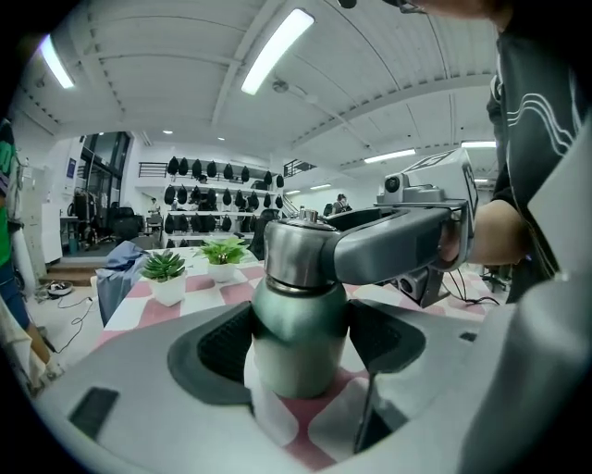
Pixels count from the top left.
Would you say the steel lid located at <301, 253> lies more than 0.13 feet from where the camera is? Reply YES or NO.
=> YES
The green metal bottle located at <298, 338> further away than pixel <316, 180>? Reply YES or NO.
=> NO
please estimate depth for pixel <273, 144>
=> Looks like 9.9 feet.
